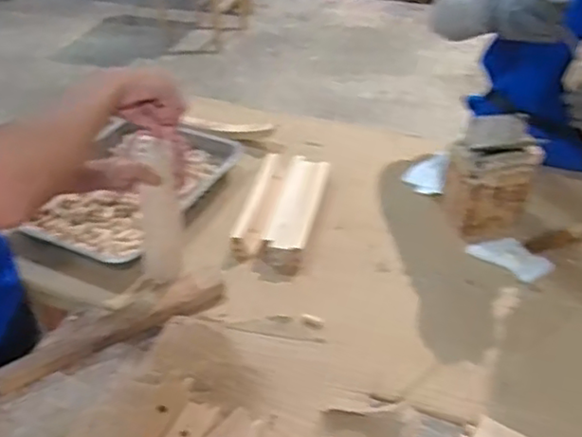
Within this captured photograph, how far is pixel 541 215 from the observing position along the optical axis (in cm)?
111.6

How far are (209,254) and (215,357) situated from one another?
281mm

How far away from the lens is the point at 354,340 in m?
0.902

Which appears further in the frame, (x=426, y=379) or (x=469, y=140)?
(x=469, y=140)

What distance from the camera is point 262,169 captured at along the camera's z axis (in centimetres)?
119.7

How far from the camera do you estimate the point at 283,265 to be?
3.316 ft

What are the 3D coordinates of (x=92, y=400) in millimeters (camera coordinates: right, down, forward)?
(-261, 239, 809)

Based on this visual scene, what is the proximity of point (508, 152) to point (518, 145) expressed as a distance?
0.017 meters

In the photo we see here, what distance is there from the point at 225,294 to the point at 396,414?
0.318 m

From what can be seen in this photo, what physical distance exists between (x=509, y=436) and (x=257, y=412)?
30.9 cm

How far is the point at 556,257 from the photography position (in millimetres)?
1046

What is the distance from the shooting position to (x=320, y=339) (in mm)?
905

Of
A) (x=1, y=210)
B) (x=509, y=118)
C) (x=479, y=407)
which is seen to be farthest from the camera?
(x=509, y=118)

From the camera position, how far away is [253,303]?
94.7cm

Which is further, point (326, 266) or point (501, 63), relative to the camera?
point (501, 63)

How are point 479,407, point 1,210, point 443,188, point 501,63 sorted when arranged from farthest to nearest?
1. point 501,63
2. point 443,188
3. point 479,407
4. point 1,210

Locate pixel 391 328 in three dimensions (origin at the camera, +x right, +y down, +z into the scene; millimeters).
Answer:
(145, 160, 917)

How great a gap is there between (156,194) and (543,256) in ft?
2.061

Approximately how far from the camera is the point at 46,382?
32.95 inches

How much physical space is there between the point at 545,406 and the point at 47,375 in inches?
25.92

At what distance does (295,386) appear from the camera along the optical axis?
2.769 ft

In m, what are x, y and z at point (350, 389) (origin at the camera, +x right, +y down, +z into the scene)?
(0.079, 0.229, 0.840)

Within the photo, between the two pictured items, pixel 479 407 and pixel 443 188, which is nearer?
pixel 479 407
